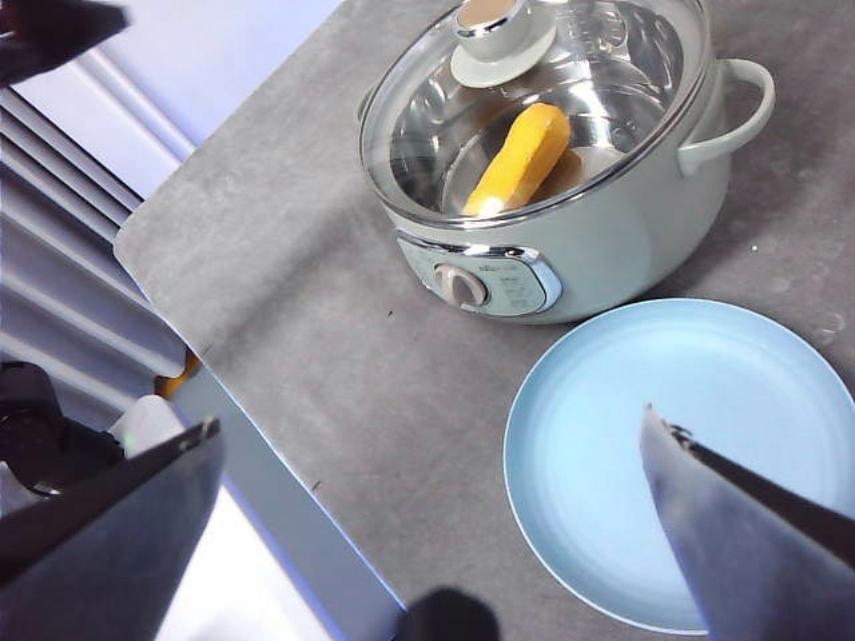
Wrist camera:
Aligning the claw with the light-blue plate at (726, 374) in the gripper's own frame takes 18 centimeters right and 10 centimeters down.
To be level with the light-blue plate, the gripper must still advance 22 centimeters.
